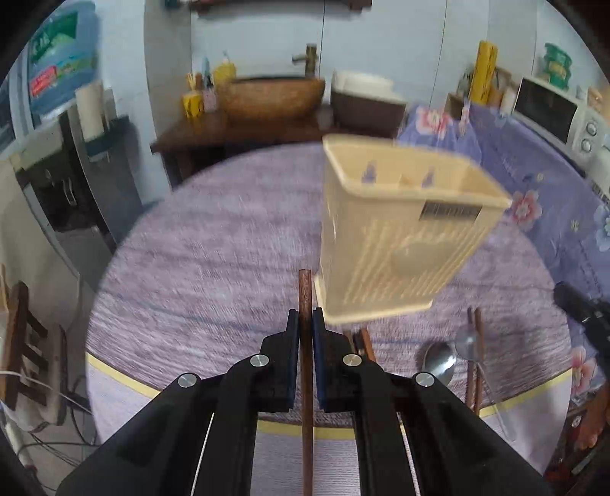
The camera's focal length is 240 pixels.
**Depth to the surface at (142,300), please. No need to be exact.**
222 millimeters

**Depth to the surface at (491,211), please. No need to be exact.**
126 millimeters

**Depth to the surface at (408,256), please. No need to be exact.**
152 millimeters

**Depth to the surface at (473,389), please. No need to be exact.**
169 millimeters

**Depth to the surface at (463,307), please. No need to be exact.**
237 millimeters

